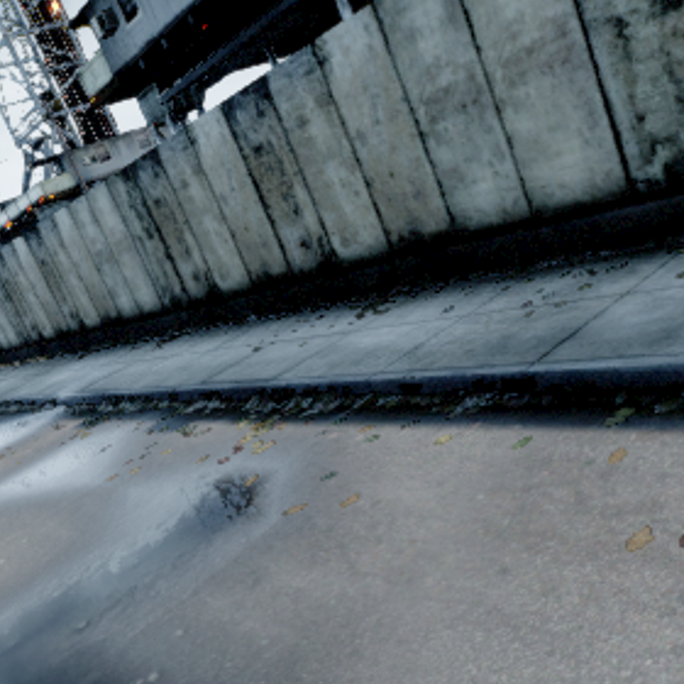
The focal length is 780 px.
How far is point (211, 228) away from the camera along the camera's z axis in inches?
546

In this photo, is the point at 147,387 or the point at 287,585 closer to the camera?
the point at 287,585

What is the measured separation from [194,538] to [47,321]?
18386 millimetres

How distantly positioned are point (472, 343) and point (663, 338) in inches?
77.7

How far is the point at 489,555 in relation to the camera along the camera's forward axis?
13.0 feet

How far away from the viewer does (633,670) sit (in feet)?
9.33

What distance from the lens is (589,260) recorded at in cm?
830

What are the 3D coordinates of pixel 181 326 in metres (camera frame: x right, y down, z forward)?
(-3.33, -0.31, 16.19)

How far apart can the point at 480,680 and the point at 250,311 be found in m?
11.3

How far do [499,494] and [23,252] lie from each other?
19736 mm

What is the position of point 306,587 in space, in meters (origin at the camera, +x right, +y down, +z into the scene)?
(-0.20, 1.40, 4.37)

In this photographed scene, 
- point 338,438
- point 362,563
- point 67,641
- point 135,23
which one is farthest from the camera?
point 135,23

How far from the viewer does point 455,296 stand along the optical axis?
9174 millimetres

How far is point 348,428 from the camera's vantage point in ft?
22.2

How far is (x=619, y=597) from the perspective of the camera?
3267mm

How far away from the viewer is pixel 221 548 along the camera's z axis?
5365 mm

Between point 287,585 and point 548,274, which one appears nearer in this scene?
point 287,585

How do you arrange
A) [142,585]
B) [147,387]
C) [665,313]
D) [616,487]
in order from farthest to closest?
[147,387], [665,313], [142,585], [616,487]

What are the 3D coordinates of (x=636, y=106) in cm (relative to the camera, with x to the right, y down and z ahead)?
(277, -221, 750)

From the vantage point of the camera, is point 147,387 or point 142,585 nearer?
point 142,585

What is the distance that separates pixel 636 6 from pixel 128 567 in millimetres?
6431

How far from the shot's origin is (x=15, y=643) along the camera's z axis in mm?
5171

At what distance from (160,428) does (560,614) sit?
7056 mm
